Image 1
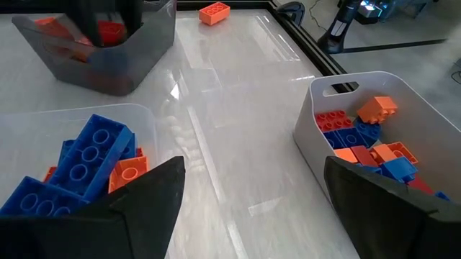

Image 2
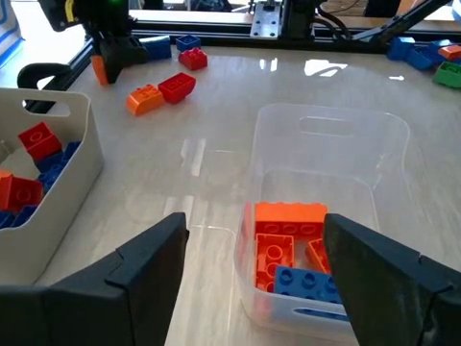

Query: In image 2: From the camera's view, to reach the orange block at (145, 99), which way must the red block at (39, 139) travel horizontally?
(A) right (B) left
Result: A
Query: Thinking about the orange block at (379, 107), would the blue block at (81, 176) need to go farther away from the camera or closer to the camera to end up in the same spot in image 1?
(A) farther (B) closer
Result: A
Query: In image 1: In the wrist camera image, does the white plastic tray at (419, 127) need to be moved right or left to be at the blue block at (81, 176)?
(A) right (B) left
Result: B
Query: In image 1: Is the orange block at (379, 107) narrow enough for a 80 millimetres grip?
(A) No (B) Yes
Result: B
